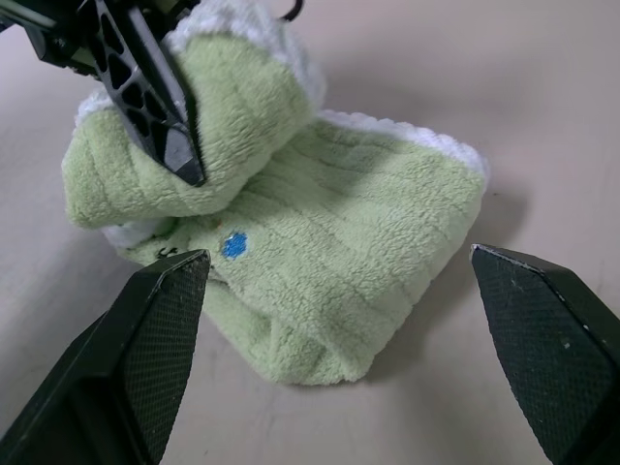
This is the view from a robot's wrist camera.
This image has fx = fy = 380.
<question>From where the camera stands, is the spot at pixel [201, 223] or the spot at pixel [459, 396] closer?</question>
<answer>the spot at pixel [459, 396]</answer>
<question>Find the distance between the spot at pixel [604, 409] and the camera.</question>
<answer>I'd estimate 5.9 centimeters.</answer>
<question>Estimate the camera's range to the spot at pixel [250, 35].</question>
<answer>I'd estimate 12.2 centimeters.</answer>
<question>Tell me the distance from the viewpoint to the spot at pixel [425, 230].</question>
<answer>I'd say 14.0 centimeters.</answer>
